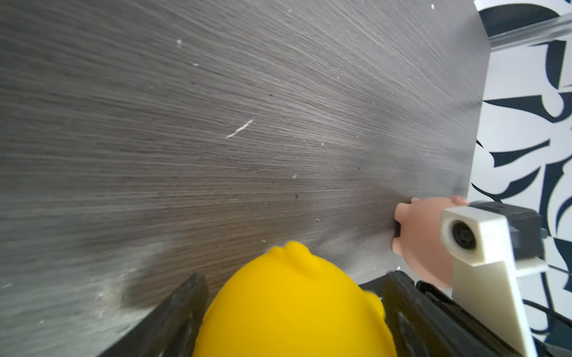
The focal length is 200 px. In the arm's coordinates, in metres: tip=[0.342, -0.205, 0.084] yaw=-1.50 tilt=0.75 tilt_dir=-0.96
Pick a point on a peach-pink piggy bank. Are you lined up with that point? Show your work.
Peach-pink piggy bank: pixel (418, 246)
Spot straight below the gripper: (235, 236)
Gap right in the picture ≈ 0.221 m
Gap up in the picture ≈ -0.056 m
Picture right, in the arm's axes = (cos(yaw), sin(yaw)) = (cos(-1.50), sin(-1.50)) = (0.071, -0.997)
Picture up, in the arm's axes = (-sin(yaw), cos(yaw)) = (0.997, 0.071)
Move = gap right · picture right + gap up · picture up = 0.221 · (0.071, -0.997) + (-0.056) · (0.997, 0.071) = (-0.040, -0.224) m
New position = tip + move = (0.342, -0.205) + (-0.040, -0.224) = (0.302, -0.429) m
Length of the move = √((-0.040)² + (-0.224)²) = 0.228 m
Lined up (within 0.02 m)? 0.228 ≥ 0.02, so no
